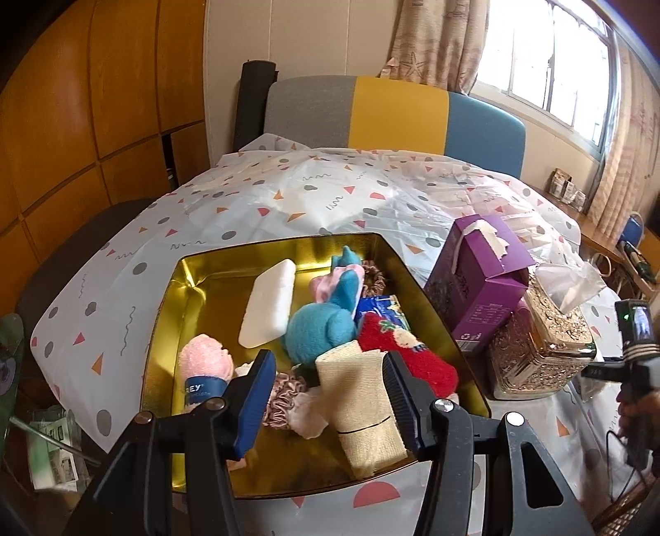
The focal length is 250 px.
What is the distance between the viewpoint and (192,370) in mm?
189

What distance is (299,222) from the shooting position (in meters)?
0.43

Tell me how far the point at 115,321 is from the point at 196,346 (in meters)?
0.19

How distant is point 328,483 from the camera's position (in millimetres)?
159

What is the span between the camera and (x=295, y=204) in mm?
475

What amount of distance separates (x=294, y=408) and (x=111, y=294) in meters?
0.36

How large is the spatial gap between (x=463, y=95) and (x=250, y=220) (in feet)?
3.27

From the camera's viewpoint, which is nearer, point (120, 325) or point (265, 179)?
point (120, 325)

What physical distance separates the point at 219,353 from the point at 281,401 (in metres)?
0.08

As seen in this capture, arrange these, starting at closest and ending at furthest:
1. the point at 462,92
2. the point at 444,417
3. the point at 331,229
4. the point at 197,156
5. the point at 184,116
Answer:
the point at 444,417 → the point at 331,229 → the point at 462,92 → the point at 184,116 → the point at 197,156

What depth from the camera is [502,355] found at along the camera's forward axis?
214 mm

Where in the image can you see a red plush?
[408, 355]

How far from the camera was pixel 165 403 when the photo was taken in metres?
0.18

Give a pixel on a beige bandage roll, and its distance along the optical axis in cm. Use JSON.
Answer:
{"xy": [363, 396], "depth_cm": 16.0}

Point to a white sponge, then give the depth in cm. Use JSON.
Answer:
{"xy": [268, 309], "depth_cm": 23.5}

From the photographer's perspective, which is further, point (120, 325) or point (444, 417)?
point (120, 325)

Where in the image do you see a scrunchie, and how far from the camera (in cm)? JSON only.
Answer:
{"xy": [285, 396], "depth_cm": 18.1}

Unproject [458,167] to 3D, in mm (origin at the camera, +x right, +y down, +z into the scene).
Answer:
(451, -416, 716)

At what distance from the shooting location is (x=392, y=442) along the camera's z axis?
6.39 inches

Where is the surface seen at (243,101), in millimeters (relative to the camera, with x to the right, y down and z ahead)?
(-396, -872, 900)

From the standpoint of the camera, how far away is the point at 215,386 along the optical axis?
18.4cm

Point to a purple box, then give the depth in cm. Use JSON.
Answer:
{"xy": [479, 280], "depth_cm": 19.2}

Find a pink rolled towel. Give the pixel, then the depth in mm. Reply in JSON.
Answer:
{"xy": [202, 367], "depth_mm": 193}
